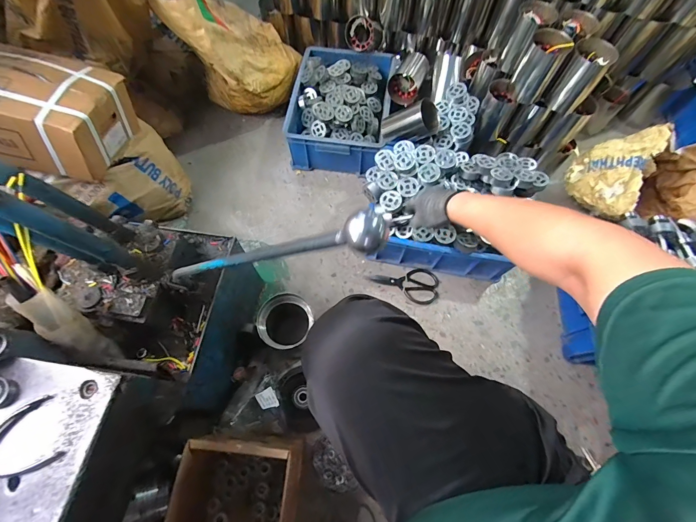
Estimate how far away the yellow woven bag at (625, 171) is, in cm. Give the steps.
Edge pixels: (657, 124), (606, 218)
Actual span ≈ 29.4 cm
Span in pixels = √((657 − 606)² + (218 − 124)²) = 107 px
Focal length ≈ 330 px
Distance from the camera = focal length × actual span / span in pixels = 330 × 29.4 / 107 = 90.7 cm
